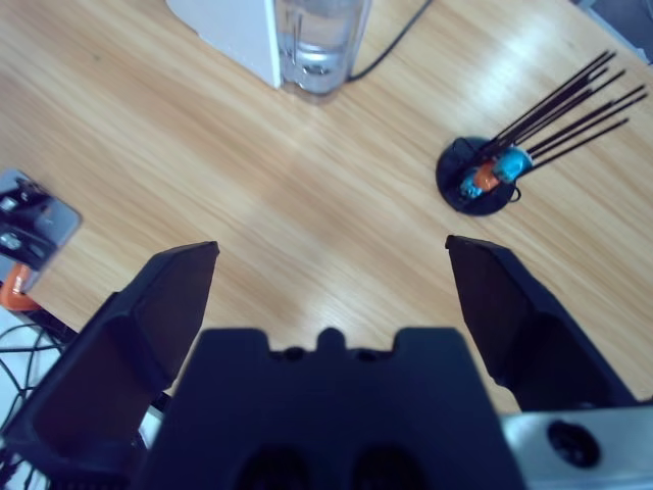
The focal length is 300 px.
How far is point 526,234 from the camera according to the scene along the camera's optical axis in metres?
0.42

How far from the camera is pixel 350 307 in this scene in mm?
382

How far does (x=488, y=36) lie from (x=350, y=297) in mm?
431

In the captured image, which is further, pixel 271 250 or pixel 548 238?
pixel 548 238

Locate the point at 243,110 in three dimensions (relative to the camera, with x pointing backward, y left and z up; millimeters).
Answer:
(-389, 117, 190)

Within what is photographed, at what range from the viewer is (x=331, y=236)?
0.39 meters

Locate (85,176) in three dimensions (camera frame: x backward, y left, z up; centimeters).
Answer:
(-35.9, 29.9, 9.9)

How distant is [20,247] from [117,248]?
0.09 m

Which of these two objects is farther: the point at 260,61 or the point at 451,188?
the point at 451,188

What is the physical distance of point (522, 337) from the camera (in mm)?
77

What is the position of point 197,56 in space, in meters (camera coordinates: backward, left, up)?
(-0.389, 0.177, 0.262)

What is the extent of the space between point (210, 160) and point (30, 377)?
0.32 m

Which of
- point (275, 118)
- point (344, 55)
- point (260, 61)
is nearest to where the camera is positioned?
point (344, 55)

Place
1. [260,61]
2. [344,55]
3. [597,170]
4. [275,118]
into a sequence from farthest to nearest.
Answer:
[597,170], [275,118], [260,61], [344,55]

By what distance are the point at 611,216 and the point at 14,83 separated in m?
0.83

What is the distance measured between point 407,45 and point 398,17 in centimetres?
4.4

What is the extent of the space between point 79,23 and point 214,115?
0.718ft

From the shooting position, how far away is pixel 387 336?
1.259 ft

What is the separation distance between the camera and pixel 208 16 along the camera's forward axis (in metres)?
0.34

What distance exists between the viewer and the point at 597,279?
424 millimetres

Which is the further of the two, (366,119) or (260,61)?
(366,119)

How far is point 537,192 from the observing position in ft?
1.39

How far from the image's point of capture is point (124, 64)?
1.237 ft
